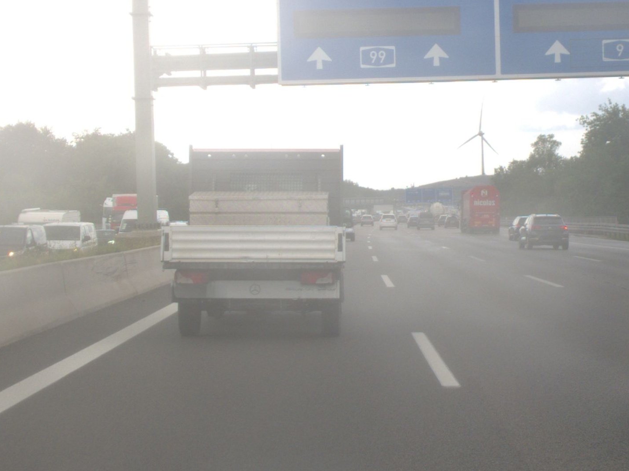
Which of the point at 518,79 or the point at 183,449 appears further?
the point at 518,79

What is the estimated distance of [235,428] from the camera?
10.8m

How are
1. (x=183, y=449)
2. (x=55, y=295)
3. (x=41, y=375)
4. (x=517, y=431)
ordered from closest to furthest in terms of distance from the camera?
(x=183, y=449) → (x=517, y=431) → (x=41, y=375) → (x=55, y=295)

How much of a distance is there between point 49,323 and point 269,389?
21.7ft

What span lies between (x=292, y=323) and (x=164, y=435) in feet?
21.4

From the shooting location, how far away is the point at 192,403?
1233cm

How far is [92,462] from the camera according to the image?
9.35 metres

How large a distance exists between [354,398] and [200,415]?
1.64 meters

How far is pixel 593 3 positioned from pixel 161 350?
103 ft

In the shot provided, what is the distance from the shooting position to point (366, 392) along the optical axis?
43.2ft

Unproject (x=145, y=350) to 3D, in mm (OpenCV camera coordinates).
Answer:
(-1874, 1272, 16885)

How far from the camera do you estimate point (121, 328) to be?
66.8ft

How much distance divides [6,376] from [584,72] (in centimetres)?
3338

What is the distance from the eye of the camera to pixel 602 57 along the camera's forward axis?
4507 centimetres

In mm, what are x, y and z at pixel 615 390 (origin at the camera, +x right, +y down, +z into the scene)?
(2628, 1341, 13156)

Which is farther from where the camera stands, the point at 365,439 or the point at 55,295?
the point at 55,295

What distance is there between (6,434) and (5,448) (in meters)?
0.61

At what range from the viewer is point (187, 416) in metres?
11.5

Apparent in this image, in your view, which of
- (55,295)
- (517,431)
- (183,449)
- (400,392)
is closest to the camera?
(183,449)

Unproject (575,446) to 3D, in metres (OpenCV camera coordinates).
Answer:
(1.73, 1.40, 10.03)

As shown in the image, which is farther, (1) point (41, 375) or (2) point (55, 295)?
(2) point (55, 295)

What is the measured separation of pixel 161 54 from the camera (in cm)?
4706

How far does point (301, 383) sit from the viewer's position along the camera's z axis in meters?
13.8
